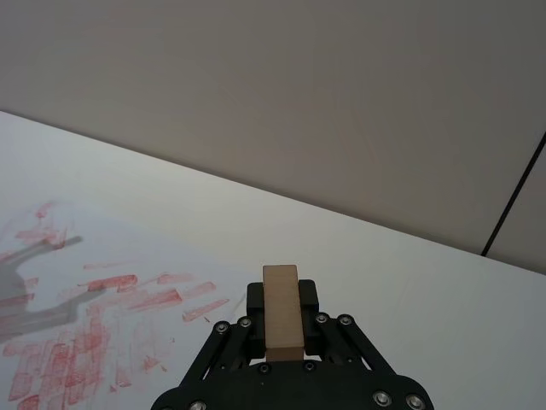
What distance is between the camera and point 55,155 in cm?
49.1

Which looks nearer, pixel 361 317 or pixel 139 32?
pixel 361 317

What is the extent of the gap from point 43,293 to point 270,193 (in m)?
0.258

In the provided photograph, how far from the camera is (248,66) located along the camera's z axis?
40.2cm

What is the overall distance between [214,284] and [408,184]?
0.245 m

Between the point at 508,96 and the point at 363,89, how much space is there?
0.138 m

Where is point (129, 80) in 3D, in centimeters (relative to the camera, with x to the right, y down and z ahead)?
(-20.9, -17.9, 47.8)

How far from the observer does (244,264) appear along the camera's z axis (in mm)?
325

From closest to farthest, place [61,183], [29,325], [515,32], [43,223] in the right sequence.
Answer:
1. [29,325]
2. [515,32]
3. [43,223]
4. [61,183]

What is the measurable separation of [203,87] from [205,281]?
0.260 meters

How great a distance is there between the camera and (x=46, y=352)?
0.242m

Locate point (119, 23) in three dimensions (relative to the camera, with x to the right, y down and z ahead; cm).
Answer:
(-20.8, -24.4, 44.5)

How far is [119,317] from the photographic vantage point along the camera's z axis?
10.58 inches

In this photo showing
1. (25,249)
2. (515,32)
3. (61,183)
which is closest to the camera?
(515,32)

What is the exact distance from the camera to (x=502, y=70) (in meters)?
0.310

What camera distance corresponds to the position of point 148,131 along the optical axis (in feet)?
1.642

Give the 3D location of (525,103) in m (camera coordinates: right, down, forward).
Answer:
(0.237, -0.096, 0.314)

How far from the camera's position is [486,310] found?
296 millimetres

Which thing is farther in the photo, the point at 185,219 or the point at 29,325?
the point at 185,219

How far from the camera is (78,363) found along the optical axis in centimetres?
23.6

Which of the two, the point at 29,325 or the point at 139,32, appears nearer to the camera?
the point at 29,325

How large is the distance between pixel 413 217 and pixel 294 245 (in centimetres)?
15.7

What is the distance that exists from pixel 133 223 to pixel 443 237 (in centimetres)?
35.8
